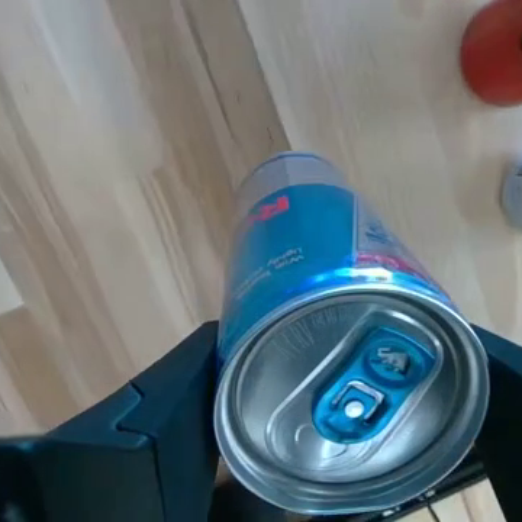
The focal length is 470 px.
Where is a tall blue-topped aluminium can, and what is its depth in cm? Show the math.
Position in the image: (350, 411)
Opposite edges: (220, 328), (479, 341)
Size in pixels = sqrt((479 - 220)**2 + (341 - 328)**2) = 259 px
Physical size ~ 4.5 cm
Distance = focal length * physical size / size in pixels = 470 * 4.5 / 259 = 8.2 cm
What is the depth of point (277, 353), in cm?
7.9
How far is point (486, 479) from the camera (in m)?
0.400
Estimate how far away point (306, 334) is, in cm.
7.9
